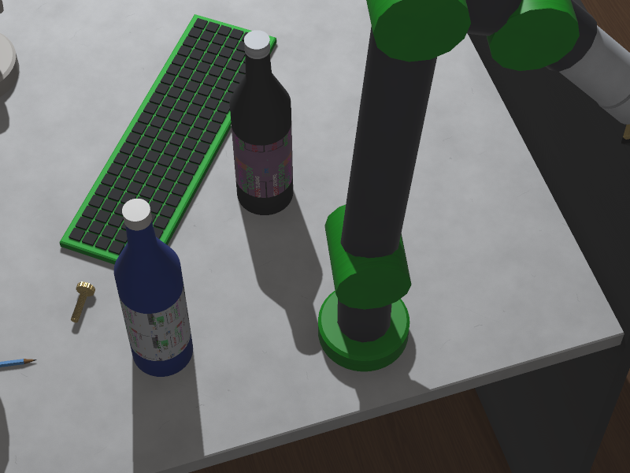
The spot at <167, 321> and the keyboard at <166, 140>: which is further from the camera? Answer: keyboard at <166, 140>
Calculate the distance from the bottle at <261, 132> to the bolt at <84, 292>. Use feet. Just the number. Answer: 1.0
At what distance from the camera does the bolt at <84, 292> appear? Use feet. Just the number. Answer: 5.7
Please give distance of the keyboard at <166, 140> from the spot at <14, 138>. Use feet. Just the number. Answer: 0.7
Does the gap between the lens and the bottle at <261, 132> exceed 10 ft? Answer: no
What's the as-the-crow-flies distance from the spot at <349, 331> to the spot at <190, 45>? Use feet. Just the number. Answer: 1.8
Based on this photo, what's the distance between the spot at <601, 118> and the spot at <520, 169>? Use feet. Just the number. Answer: 0.9
